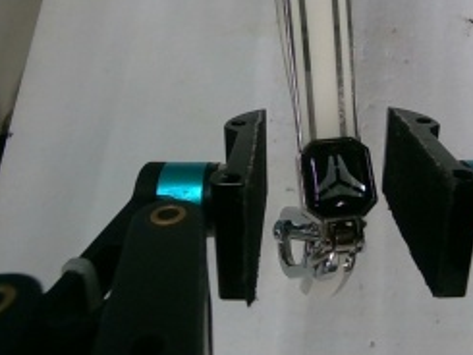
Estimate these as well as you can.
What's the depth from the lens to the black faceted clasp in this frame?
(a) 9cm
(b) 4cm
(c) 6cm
a
